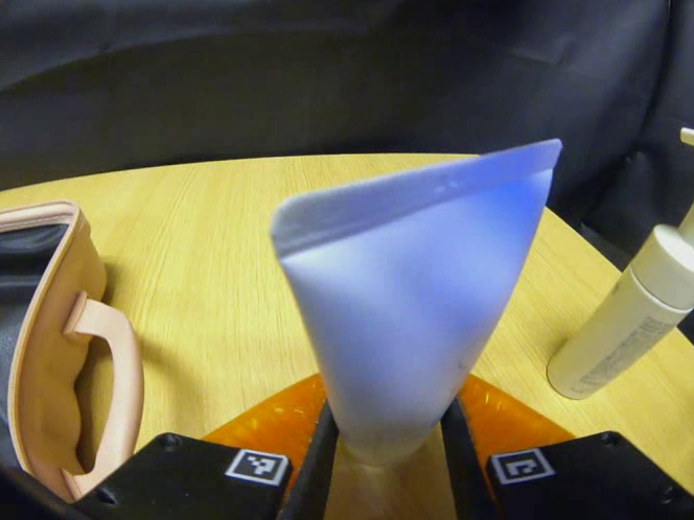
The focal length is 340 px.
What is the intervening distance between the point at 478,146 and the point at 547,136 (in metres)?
0.129

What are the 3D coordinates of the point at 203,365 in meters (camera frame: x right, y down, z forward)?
(-0.086, 0.071, 0.174)

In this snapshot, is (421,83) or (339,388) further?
(421,83)

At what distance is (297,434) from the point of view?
94 millimetres

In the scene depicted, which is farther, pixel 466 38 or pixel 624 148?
pixel 624 148

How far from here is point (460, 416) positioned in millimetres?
99

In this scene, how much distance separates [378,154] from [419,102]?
0.093 m

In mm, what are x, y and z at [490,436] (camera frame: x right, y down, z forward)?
(42, 65, 83)

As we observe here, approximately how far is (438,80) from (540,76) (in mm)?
169

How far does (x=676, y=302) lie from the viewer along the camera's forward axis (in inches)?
3.40

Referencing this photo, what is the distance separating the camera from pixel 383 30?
0.946ft

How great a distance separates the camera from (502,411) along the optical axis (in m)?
0.097

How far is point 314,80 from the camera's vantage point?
323 mm

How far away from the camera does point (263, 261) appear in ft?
0.803

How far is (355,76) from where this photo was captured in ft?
1.075

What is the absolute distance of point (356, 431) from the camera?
0.104 m

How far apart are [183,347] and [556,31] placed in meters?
0.594

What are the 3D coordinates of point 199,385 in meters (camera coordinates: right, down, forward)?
(-0.087, 0.082, 0.164)

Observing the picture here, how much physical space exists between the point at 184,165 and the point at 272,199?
166 millimetres

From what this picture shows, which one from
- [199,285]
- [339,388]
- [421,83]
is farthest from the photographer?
[421,83]

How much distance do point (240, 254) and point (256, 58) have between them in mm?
244

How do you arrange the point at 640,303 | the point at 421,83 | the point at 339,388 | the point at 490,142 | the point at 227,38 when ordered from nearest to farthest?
the point at 339,388
the point at 640,303
the point at 227,38
the point at 421,83
the point at 490,142

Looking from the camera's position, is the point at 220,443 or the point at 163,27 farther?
the point at 163,27
